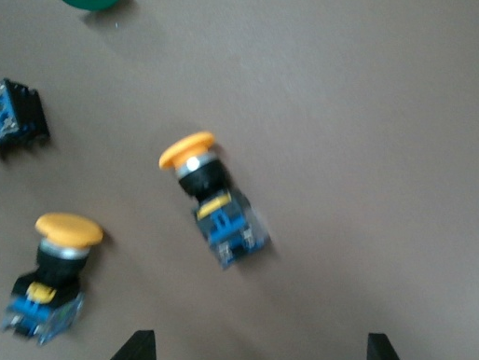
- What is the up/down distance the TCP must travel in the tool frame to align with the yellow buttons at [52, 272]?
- Jog 1.2 centimetres up.
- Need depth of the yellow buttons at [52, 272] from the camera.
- Roughly 22.7 centimetres.
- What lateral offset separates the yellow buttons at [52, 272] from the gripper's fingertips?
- Just about 13.8 centimetres to the left.
